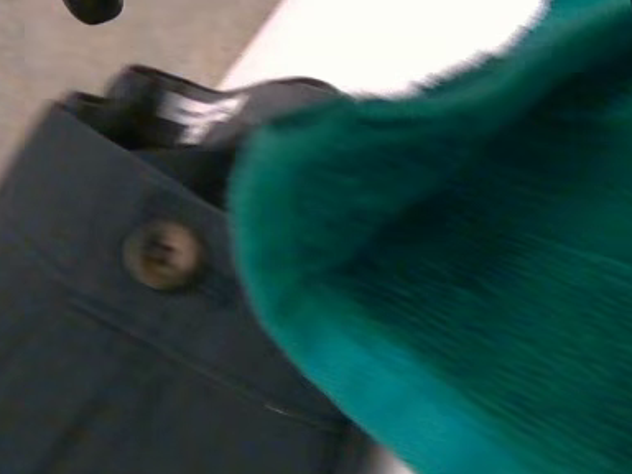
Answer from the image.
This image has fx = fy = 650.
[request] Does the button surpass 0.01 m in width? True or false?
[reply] True
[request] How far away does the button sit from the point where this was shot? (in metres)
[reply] 0.168
